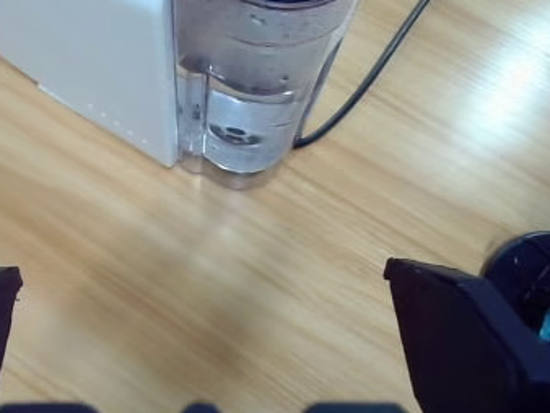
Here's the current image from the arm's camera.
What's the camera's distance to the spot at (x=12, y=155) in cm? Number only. 34.5
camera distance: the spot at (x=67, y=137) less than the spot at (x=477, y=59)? yes
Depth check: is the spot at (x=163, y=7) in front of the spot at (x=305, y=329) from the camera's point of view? yes
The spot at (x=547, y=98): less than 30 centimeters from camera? no
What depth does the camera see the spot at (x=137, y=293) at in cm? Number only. 31.7
